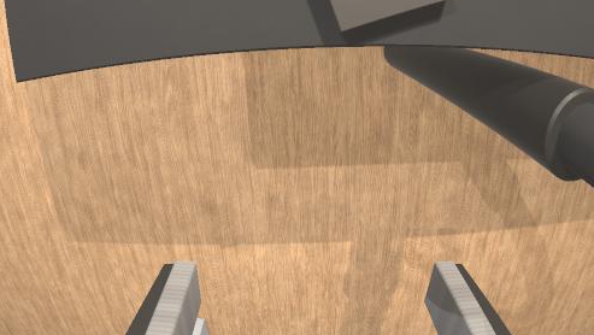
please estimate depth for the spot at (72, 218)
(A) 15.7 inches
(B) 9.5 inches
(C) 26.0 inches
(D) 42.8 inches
(D)
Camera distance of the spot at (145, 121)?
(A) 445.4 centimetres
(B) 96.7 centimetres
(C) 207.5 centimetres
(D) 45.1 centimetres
(B)
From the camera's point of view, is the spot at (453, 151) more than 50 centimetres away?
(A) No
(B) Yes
(B)
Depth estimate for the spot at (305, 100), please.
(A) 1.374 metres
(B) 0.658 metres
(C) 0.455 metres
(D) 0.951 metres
(D)
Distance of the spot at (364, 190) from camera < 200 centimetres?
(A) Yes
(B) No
(A)
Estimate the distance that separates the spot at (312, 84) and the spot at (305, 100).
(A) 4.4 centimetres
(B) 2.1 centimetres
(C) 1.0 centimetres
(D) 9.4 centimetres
(A)
